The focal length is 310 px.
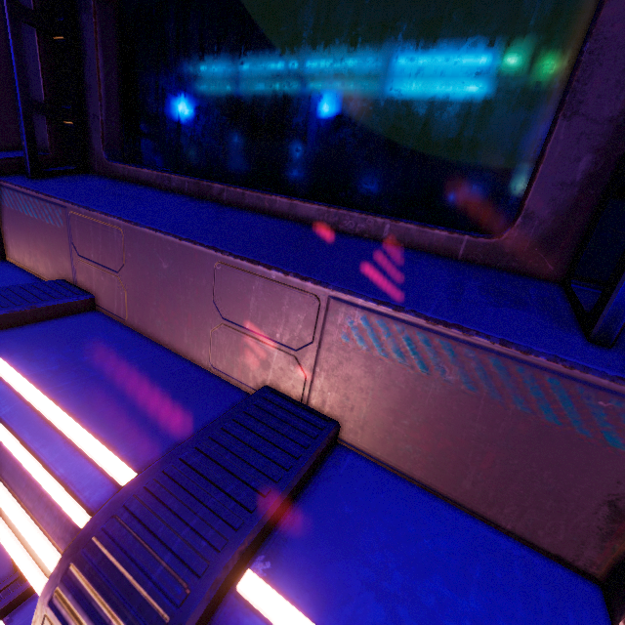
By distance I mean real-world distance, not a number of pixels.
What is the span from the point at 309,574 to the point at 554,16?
2.15 meters

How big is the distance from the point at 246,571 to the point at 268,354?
780mm

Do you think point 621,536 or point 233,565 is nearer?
point 233,565

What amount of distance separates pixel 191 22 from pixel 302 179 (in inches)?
51.3

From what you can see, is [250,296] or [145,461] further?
[250,296]

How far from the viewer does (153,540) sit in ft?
2.68

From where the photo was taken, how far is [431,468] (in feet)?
3.84

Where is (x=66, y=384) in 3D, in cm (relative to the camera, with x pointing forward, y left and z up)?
(141, 111, -32)

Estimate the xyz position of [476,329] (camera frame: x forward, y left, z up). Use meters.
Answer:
(1.00, -0.52, -0.05)

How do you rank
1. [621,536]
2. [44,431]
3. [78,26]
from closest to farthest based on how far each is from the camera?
[621,536]
[44,431]
[78,26]

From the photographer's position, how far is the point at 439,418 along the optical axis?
3.63 feet

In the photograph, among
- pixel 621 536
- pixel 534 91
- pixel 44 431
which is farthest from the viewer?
pixel 534 91

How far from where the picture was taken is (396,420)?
3.91 feet

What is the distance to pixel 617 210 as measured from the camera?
1.09 m

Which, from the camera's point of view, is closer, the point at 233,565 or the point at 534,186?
the point at 233,565

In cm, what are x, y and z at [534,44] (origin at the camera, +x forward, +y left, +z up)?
(127, -91, 109)

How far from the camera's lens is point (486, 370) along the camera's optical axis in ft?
3.26

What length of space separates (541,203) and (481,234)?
9.3 inches

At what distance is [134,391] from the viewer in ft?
4.73

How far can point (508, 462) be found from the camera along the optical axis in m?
1.03

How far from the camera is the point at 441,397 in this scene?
1.08 metres

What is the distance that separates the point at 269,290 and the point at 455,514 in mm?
1106

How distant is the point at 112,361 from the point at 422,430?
4.99 feet
